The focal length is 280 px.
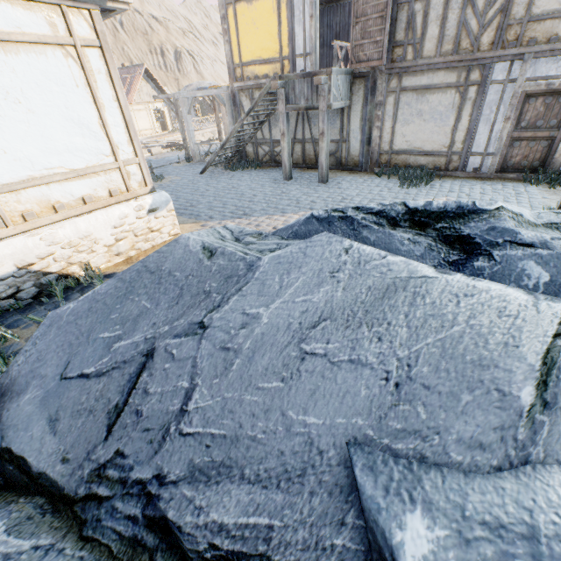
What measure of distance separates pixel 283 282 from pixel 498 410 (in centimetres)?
143

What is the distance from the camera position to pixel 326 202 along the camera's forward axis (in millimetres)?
7746

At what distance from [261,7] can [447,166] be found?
808 cm

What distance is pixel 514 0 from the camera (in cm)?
663

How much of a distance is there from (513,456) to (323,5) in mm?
17834

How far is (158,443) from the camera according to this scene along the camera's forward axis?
6.04 feet

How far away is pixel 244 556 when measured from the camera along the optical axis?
5.03ft

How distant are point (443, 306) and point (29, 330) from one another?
16.9 ft

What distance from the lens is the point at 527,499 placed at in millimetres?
1352

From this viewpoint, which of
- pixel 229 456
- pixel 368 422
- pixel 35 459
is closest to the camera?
pixel 368 422

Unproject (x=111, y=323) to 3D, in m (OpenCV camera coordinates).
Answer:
(-1.41, 0.35, 2.34)

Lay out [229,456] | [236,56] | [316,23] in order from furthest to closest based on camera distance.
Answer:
1. [236,56]
2. [316,23]
3. [229,456]

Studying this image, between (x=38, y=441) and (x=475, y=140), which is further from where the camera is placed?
(x=475, y=140)

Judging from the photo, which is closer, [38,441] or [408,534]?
[408,534]

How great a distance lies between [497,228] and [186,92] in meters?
14.8

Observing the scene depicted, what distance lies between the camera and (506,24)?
22.5ft

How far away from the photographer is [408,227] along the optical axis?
2.65 m

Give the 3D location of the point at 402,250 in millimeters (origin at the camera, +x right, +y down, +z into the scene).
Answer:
(1086, -268, 2490)

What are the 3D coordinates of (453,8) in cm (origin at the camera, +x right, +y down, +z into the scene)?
(443, -697, 718)

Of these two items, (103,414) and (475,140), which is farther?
(475,140)

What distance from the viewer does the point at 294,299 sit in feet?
6.35

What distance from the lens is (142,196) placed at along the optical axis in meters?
5.78

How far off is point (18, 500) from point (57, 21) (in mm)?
6019
